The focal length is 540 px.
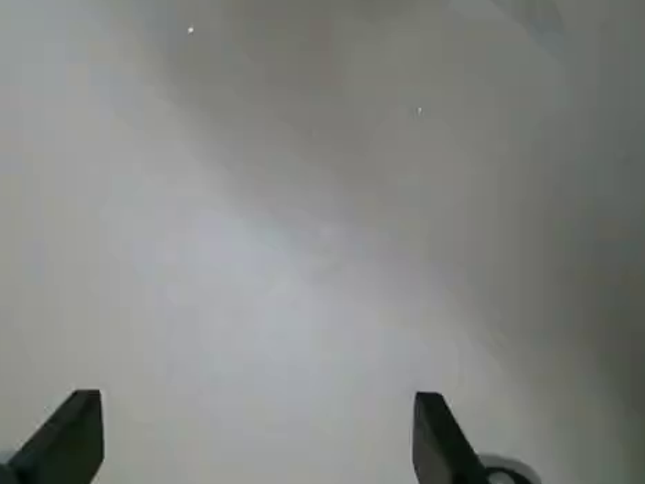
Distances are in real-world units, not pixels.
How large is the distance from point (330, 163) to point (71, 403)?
0.988 feet

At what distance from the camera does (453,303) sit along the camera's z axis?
448 millimetres

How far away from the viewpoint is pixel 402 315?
17.56 inches

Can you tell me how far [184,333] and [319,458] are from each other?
0.542 feet

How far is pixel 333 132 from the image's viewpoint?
1.306 ft

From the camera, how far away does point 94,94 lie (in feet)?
1.22

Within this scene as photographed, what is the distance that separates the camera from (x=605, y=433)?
19.70 inches

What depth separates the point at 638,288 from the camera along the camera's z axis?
0.46 meters

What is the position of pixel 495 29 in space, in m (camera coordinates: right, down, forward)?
(0.125, -0.154, 0.391)

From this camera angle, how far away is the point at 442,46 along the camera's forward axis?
0.39 m

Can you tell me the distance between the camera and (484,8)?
1.265 ft

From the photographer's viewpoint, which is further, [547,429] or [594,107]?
[547,429]

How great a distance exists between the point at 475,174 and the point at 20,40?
1.136 ft

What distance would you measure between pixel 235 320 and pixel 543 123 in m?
0.28

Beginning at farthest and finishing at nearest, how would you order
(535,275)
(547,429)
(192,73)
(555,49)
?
(547,429) → (535,275) → (555,49) → (192,73)

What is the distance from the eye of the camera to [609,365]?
481 mm

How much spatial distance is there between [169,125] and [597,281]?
366 millimetres

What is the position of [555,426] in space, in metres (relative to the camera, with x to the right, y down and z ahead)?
(0.207, 0.164, 0.493)

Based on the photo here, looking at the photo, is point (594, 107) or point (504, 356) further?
point (504, 356)

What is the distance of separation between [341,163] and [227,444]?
25.8 cm

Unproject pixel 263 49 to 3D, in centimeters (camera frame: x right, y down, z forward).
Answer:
(-4.3, -13.7, 37.5)

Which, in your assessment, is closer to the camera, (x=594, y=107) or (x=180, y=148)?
(x=180, y=148)

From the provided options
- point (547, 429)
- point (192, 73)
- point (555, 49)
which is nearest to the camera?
point (192, 73)
